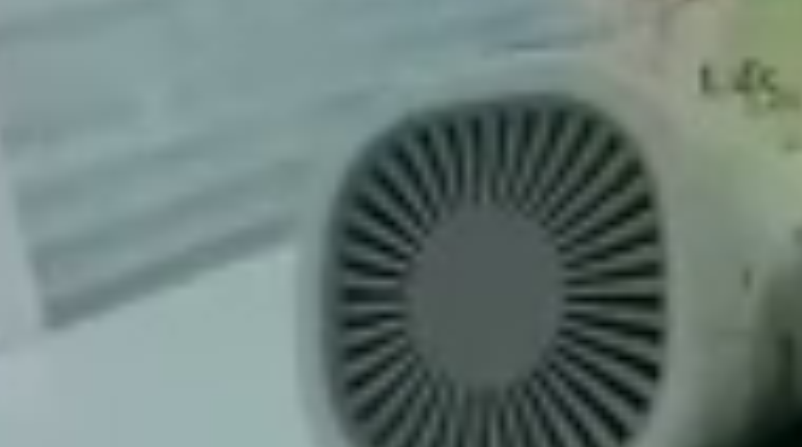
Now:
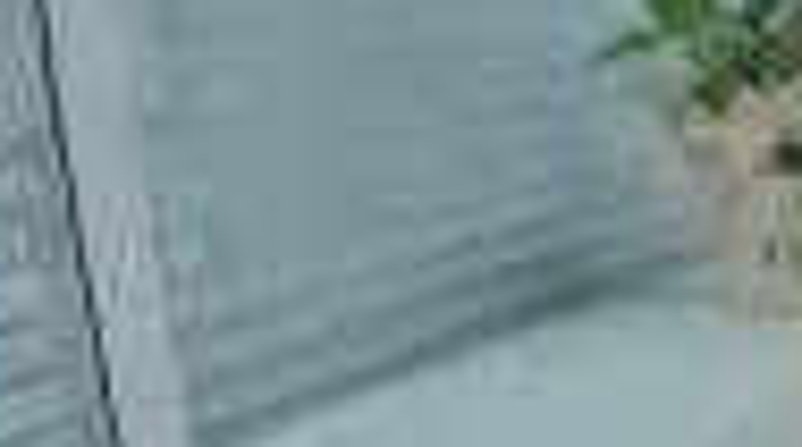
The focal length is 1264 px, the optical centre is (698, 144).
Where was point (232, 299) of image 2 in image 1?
[122, 156]
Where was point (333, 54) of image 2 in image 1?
out of view
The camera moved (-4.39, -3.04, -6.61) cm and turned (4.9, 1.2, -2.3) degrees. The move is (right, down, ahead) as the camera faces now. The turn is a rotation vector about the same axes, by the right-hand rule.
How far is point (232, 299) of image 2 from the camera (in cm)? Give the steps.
Same point in image 1: (122, 156)
Lens distortion: too large to triangulate
Depth by eye ~ 56.4 cm
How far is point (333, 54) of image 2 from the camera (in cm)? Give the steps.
Same point in image 1: out of view, so can't triangulate
Depth by eye ~ 61.9 cm
